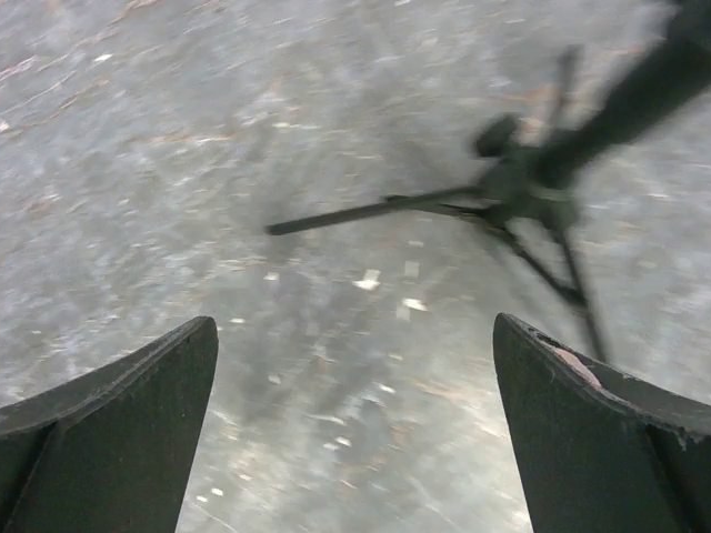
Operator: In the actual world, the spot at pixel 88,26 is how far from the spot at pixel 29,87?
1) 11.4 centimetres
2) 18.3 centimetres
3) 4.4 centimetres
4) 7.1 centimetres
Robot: 3)
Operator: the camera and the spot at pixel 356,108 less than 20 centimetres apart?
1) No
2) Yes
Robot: 1)
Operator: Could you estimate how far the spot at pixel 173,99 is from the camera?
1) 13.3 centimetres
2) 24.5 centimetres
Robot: 2)
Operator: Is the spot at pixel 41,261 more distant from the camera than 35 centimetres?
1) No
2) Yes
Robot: 1)
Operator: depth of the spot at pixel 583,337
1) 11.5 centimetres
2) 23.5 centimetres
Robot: 2)
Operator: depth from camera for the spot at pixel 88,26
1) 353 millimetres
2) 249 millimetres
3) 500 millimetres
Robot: 2)
